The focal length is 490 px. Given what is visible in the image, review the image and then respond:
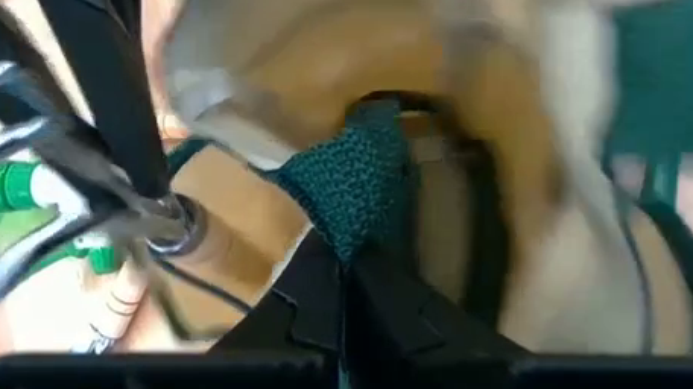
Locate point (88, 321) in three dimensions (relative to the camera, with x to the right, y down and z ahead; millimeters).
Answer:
(-154, 76, 283)

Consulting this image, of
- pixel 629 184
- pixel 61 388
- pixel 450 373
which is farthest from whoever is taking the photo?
pixel 629 184

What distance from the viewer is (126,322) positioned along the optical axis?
270mm

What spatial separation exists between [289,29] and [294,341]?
96 millimetres

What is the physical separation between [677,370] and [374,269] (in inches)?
1.99

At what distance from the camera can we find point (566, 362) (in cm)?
3.9

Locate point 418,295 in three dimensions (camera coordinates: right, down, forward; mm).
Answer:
(10, 15, 76)

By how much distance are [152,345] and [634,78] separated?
0.254 m

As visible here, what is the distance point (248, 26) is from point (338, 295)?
8.4 cm

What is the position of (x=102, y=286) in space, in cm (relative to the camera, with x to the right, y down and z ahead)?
(-14.6, 5.5, 28.4)

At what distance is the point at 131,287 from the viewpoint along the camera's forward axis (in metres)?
0.268

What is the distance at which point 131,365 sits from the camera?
1.31 inches

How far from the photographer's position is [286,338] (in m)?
0.062

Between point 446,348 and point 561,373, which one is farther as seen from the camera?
point 446,348

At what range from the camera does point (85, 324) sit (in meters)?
0.284

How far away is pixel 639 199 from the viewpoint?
188 millimetres

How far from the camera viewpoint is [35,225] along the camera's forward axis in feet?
1.033

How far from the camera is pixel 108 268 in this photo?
0.907 feet

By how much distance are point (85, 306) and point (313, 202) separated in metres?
0.254

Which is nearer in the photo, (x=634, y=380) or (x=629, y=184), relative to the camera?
(x=634, y=380)

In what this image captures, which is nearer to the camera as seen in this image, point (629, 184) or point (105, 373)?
point (105, 373)

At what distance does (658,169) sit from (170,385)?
19.8 cm

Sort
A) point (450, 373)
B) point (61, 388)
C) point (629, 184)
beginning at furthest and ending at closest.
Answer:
1. point (629, 184)
2. point (450, 373)
3. point (61, 388)
